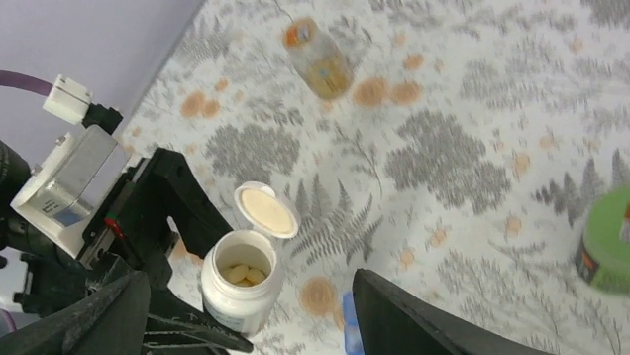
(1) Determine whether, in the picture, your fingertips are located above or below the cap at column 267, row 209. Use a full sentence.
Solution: The fingertips appear below the cap at column 267, row 209 in the picture.
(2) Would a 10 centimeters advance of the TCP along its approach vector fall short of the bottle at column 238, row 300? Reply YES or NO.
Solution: NO.
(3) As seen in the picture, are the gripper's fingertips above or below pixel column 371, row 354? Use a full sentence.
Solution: The gripper's fingertips appear above pixel column 371, row 354 in the picture.
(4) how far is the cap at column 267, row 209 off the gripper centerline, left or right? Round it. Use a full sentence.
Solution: The lateral move that lines the hand up with the cap at column 267, row 209 is 1 centimeter to the right.
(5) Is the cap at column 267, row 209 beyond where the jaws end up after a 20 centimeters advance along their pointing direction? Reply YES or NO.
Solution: NO.
